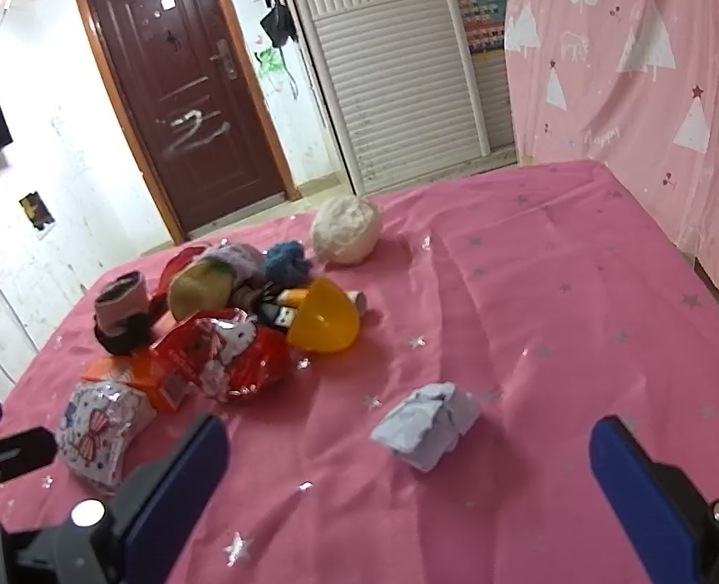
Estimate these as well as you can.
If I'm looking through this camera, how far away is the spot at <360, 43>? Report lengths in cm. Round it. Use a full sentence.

The estimated depth of the spot at <360, 43> from the camera is 184 cm.

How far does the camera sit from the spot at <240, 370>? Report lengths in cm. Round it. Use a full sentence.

The spot at <240, 370> lies at roughly 22 cm from the camera.

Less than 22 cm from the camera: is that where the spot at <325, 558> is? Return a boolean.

true

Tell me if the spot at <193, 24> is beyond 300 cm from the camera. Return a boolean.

false

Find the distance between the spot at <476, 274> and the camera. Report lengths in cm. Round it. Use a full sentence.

The spot at <476, 274> has a depth from the camera of 26 cm.

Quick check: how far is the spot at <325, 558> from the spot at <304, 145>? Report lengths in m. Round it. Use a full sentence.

A straight line from the spot at <325, 558> to the spot at <304, 145> would be 2.71 m long.

